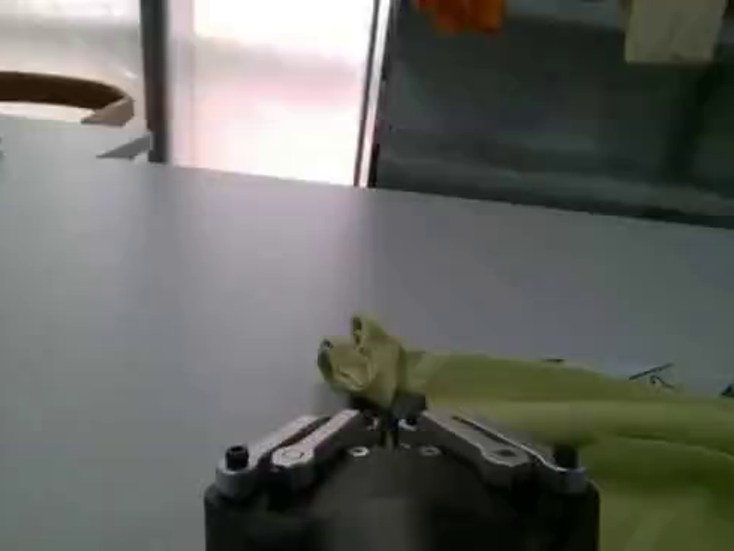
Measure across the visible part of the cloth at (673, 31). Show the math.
Physical span ≈ 19.7 cm
Edges: (626, 31), (719, 31)
Apparent span = 719 - 626 = 93 px
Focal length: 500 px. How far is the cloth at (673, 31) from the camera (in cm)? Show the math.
Distance from the camera = focal length · physical span / apparent span = 500 · 19.7 / 93 = 105.9 cm
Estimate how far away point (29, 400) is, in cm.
20.3
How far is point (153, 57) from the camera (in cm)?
158.3
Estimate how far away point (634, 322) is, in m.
0.34
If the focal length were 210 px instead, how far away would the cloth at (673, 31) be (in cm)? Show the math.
Distance from the camera = focal length · physical span / apparent span = 210 · 19.7 / 93 = 44.5 cm
